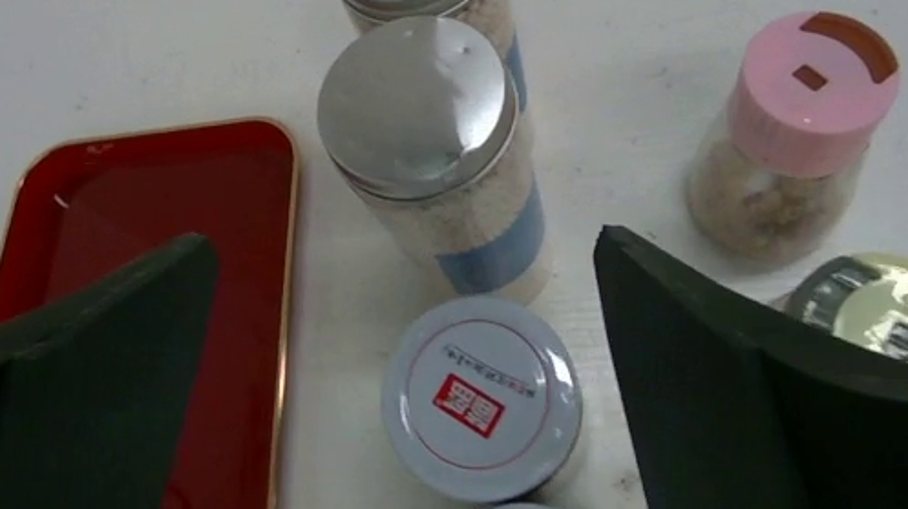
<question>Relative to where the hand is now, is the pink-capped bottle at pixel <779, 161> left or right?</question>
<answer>Right.</answer>
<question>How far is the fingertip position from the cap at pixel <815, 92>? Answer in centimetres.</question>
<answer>15.5 cm.</answer>
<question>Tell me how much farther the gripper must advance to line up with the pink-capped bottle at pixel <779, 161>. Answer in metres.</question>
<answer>0.072 m.</answer>
